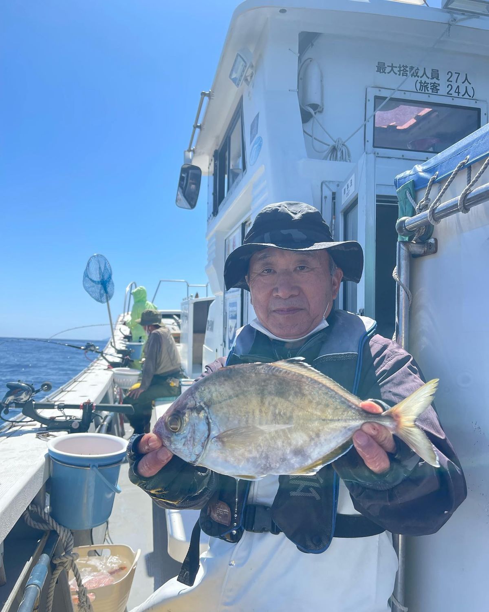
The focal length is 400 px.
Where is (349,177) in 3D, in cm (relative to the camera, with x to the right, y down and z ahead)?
(75, -91, 281)

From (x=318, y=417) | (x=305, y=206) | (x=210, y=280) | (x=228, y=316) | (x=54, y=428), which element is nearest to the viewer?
(x=318, y=417)

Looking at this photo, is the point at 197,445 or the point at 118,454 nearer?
the point at 197,445

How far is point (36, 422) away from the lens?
350cm

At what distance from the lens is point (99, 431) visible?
4336mm

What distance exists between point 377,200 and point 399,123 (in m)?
1.51

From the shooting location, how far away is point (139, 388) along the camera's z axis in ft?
18.2

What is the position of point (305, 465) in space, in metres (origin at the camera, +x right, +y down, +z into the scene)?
(0.18, 0.46, 1.15)

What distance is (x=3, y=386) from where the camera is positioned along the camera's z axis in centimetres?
929

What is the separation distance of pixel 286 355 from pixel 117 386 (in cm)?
645

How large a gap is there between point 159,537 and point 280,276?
322 centimetres

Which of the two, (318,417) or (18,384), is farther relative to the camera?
(18,384)

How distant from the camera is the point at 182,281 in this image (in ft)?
38.5

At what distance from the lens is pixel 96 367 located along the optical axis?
8.55 meters

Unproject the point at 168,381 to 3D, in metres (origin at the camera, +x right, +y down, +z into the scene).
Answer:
(-1.08, 1.07, 5.60)

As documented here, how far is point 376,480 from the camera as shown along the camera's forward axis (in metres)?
1.13

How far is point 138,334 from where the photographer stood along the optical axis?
10.4 metres

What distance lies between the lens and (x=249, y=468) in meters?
1.15

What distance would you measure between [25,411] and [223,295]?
11.5ft

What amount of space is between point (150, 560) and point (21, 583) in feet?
5.20

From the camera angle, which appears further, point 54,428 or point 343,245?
point 54,428

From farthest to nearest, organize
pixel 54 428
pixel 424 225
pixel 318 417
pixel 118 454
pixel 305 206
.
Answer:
pixel 54 428 → pixel 118 454 → pixel 305 206 → pixel 424 225 → pixel 318 417

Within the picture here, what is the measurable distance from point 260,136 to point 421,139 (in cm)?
154
